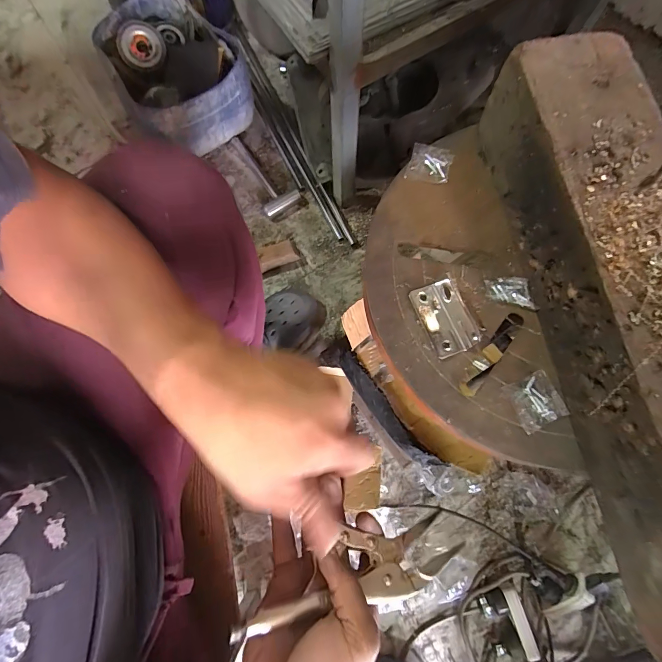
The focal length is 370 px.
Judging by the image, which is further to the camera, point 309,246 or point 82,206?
point 309,246

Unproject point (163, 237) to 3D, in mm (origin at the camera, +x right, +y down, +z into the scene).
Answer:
(-159, -89, 355)

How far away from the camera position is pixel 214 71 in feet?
2.76

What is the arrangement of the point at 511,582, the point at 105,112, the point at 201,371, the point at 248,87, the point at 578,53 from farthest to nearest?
the point at 105,112 > the point at 248,87 > the point at 511,582 > the point at 578,53 > the point at 201,371

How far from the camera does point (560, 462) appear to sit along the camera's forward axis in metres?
0.27

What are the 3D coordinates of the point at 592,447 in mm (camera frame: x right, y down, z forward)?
(178, 79, 254)

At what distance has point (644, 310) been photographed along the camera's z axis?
0.22 metres

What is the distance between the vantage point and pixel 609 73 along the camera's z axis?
25.8 cm

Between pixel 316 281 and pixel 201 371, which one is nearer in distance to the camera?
pixel 201 371

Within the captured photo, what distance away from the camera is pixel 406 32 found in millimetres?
611

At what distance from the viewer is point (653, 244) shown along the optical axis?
227 mm

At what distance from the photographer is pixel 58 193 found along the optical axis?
0.28 m

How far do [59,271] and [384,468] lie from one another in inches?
26.73

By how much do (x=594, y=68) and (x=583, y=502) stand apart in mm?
782

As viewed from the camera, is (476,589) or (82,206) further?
(476,589)

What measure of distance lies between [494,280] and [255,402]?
0.21 meters

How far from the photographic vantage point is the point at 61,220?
0.886ft

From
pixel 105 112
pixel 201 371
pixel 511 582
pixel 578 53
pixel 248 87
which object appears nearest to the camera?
pixel 201 371

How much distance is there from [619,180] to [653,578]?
24.3 centimetres

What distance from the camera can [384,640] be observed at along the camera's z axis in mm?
683

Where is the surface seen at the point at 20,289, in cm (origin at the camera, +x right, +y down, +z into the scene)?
(-23.6, -3.1, 28.4)

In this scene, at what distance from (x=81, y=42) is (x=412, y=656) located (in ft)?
5.49

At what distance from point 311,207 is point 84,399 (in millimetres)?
727
